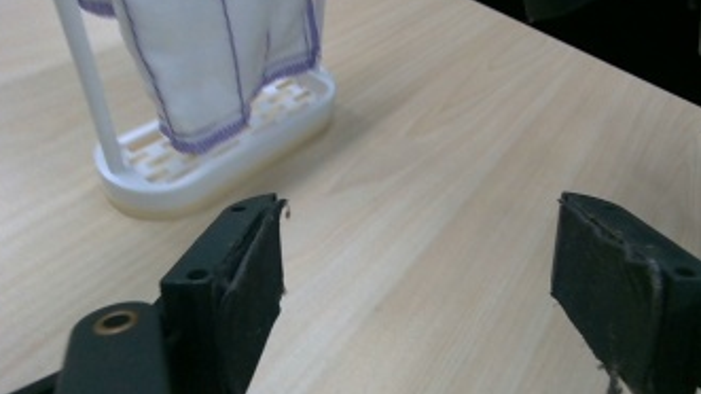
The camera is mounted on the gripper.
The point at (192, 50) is 4 inches above the tabletop.
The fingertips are 5 inches off the tabletop.
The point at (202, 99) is 3 inches above the tabletop.
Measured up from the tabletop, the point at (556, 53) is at 0 inches.
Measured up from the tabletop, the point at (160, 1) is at 5 inches.
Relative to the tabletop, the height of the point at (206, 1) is 5 inches.
